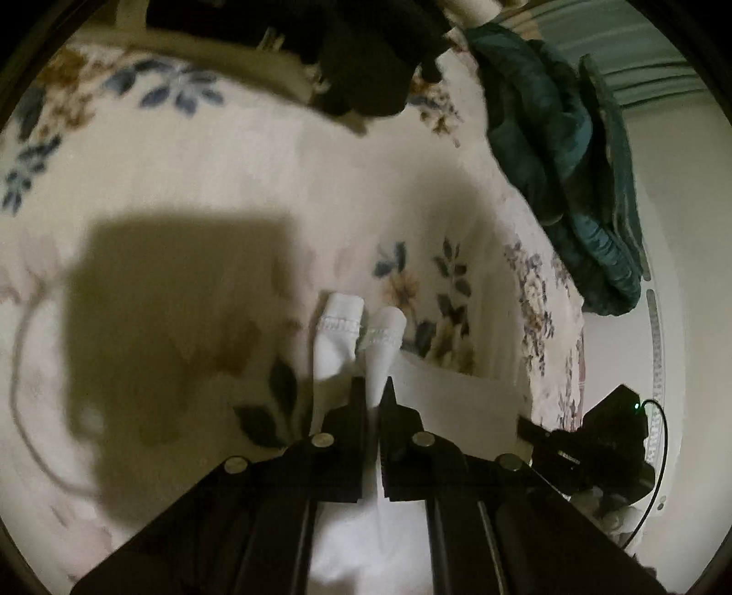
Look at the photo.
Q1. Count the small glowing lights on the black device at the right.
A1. One.

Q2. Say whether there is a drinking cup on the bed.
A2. No, there isn't.

Q3. Determine the distance from the spot at pixel x=267, y=472 to the spot @ x=572, y=174.
A3. My estimate is 52.5cm.

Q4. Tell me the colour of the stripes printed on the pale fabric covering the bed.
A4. The pale fabric isn't striped; it is printed with flowers and leaves.

